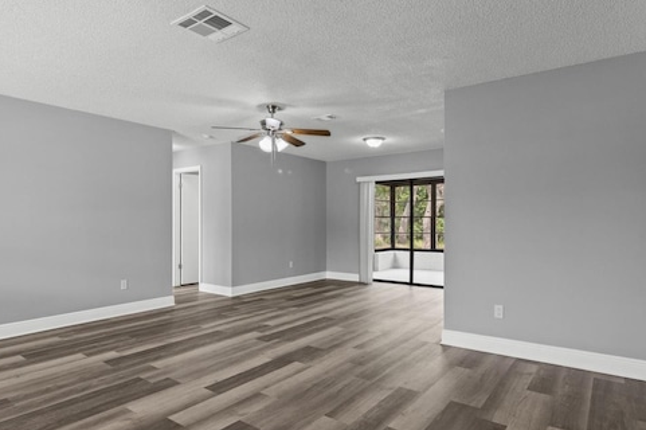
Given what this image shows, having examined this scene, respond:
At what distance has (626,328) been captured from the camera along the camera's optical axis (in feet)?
10.9

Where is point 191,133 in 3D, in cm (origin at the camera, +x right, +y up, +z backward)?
(-205, 125, -614)

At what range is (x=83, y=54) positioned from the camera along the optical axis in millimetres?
3258

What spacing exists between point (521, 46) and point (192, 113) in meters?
3.65

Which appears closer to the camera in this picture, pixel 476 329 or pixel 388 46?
pixel 388 46

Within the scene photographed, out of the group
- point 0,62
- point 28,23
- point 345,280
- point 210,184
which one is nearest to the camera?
point 28,23

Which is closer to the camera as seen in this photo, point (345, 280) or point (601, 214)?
point (601, 214)

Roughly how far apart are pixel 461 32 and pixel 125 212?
178 inches

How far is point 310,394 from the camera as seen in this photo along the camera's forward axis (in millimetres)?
2814

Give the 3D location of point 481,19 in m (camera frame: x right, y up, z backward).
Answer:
(1.08, 1.33, -2.84)

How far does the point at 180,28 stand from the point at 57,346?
3.30m

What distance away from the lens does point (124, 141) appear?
5.32m

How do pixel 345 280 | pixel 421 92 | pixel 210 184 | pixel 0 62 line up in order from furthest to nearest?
pixel 345 280
pixel 210 184
pixel 421 92
pixel 0 62

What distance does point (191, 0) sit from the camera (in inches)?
99.2

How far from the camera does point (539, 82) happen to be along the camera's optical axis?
3.78m

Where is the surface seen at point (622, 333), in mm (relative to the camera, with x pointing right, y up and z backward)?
(2439, -978, -3330)

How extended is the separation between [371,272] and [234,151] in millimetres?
3747

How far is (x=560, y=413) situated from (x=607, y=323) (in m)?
1.17

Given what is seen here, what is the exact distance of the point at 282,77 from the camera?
385cm

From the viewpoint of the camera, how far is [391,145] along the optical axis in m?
7.27

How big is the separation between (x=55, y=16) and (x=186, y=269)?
5.85 meters

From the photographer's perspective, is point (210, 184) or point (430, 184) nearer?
point (210, 184)

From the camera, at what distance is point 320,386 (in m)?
2.96
